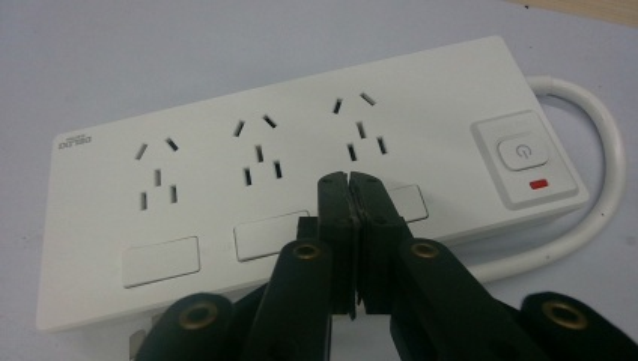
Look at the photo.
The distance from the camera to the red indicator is five inches.
